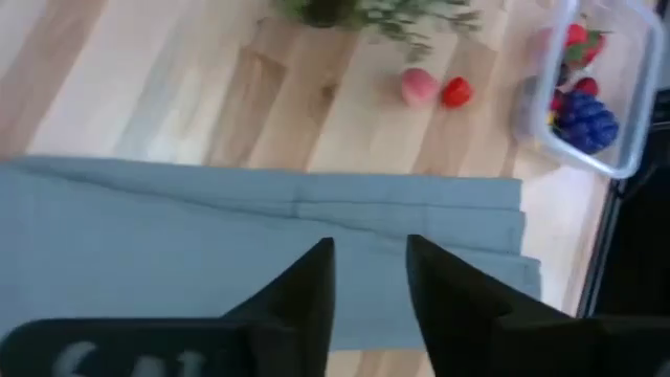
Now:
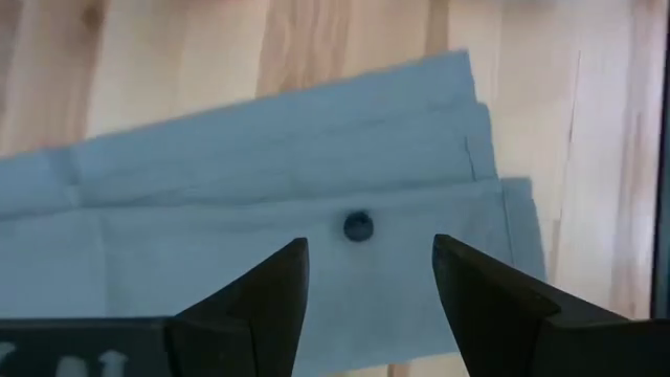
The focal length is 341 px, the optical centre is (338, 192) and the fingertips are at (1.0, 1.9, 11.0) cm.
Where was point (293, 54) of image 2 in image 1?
[436, 155]
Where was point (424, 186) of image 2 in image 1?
[486, 251]
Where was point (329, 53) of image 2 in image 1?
[455, 160]
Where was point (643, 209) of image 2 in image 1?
[577, 288]
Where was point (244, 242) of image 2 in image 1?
[386, 263]
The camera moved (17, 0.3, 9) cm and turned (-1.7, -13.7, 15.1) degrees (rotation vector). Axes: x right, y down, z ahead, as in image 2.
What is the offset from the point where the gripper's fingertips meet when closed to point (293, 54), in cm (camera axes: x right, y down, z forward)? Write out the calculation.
Same point in image 1: (436, 155)
Lens distortion: small
With the camera's turn undone = (436, 155) rotated by (1.7, 13.7, -15.1) degrees = (516, 102)
Shift in x = 516 - 293 = 223 px
Pixels from centre = 516 - 338 = 178 px
Depth = (focal length × move right - pixels from centre × move ahead) / shift = (341 × 17 - 178 × 9) / 223 = (5797 - 1602) / 223 = 4195 / 223 = 18.8 cm
Right of the camera = (x - centre x) × depth / focal length = (293 - 338) × 18.8 / 341 = -2.5 cm
Down from the camera = (y - centre y) × depth / focal length = (54 - 192) × 18.8 / 341 = -7.6 cm
Offset = (right, down, depth) - fingertips = (-2.5, -7.6, 18.8) - (1.0, 1.9, 11.0) = (-3.5, -9.5, 7.8) cm
Between the fingers? no
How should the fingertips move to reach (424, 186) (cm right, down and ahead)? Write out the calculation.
Same point in image 1: (486, 251)
Lens distortion: small
With the camera's turn undone = (486, 251) rotated by (1.7, 13.7, -15.1) degrees = (606, 191)
Shift in x = 606 - 424 = 182 px
Pixels from centre = 606 - 338 = 268 px
Depth = (focal length × move right - pixels from centre × move ahead) / shift = (341 × 17 - 268 × 9) / 182 = (5797 - 2412) / 182 = 3385 / 182 = 18.6 cm
Right of the camera = (x - centre x) × depth / focal length = (424 - 338) × 18.6 / 341 = 4.7 cm
Down from the camera = (y - centre y) × depth / focal length = (186 - 192) × 18.6 / 341 = -0.3 cm
Offset = (right, down, depth) - fingertips = (4.7, -0.3, 18.6) - (1.0, 1.9, 11.0) = (3.7, -2.2, 7.6) cm
Between the fingers? no
